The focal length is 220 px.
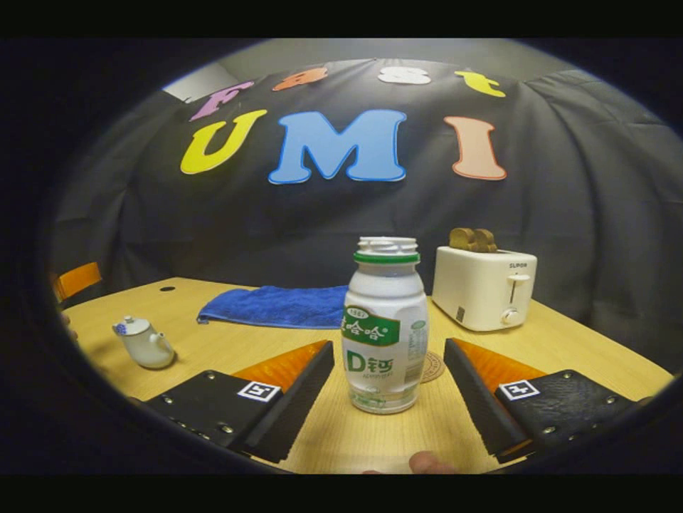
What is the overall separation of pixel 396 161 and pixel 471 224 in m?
0.256

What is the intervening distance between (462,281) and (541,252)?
0.384 meters

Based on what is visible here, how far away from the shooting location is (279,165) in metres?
0.508

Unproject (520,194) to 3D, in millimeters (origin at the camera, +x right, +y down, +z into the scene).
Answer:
(480, -217, 409)

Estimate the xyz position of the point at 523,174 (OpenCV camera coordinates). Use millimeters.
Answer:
(502, -292, 392)

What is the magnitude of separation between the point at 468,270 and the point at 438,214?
215 millimetres

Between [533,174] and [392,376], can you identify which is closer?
[392,376]

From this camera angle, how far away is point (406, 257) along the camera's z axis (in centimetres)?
12.9

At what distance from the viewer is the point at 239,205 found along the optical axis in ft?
1.807

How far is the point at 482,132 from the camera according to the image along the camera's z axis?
1.298ft

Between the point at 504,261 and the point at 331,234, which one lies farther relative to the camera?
the point at 331,234

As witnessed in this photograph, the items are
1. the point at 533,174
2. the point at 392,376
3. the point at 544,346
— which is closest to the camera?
the point at 392,376

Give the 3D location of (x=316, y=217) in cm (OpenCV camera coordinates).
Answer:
(-6.2, -10.8, 52.0)

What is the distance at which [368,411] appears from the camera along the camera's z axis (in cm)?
14.7

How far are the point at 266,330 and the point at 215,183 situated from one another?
54.7 centimetres

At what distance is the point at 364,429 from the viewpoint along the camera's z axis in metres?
0.126

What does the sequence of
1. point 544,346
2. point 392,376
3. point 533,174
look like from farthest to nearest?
point 533,174 → point 544,346 → point 392,376

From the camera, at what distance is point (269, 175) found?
51.7cm

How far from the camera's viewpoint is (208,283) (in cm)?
60.4

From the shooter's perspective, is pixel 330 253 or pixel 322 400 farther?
pixel 330 253

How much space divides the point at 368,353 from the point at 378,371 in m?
0.020

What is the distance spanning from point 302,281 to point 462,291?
0.388 m

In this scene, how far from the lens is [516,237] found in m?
0.434
